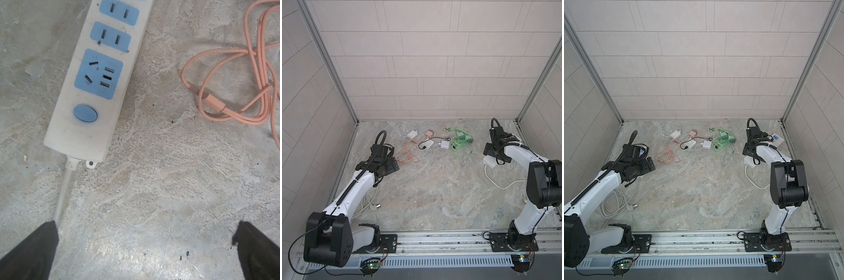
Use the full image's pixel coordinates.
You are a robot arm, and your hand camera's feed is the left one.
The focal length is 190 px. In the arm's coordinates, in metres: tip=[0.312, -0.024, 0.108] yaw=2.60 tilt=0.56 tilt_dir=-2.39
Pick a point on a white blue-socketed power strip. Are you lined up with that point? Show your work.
White blue-socketed power strip: at (102, 58)
Spot straight below the gripper: (127, 182)
Gap right in the picture ≈ -0.024 m
Gap up in the picture ≈ 0.108 m
Picture right, in the arm's axes = (cos(yaw), sin(yaw)) = (cos(2.60), sin(2.60)) = (-0.857, 0.516)
Picture up, in the arm's axes = (-sin(yaw), cos(yaw)) = (-0.516, -0.857)
Move = gap right × picture right + gap up × picture up = -0.024 × (-0.857, 0.516) + 0.108 × (-0.516, -0.857) = (-0.035, -0.105) m
Target = tip + move = (0.312, -0.024) + (-0.035, -0.105) = (0.277, -0.129) m
Distance to move = √((-0.035)² + (-0.105)²) = 0.111 m
Lined up (within 0.02 m)? 0.111 ≥ 0.02, so no
